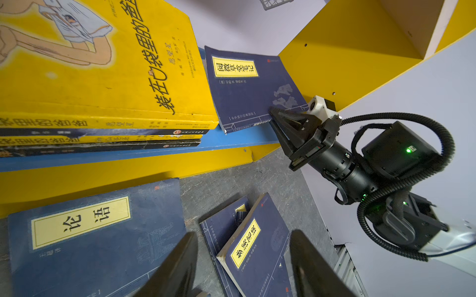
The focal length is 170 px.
Suppose the image is cut in two down the middle and only the right piece is saved. Is the navy book near (90, 246) in the saved piece? Format: JSON
Answer:
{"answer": "no"}
After mirroring the image left-to-right, which would appear higher, the navy book near (90, 246) or the yellow book near (101, 64)? Format: JSON
Answer:
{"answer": "the yellow book"}
Would a camera move just long enough to touch the yellow book near (101, 64) be too short to touch the navy book near (90, 246)? Format: JSON
Answer:
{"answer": "yes"}
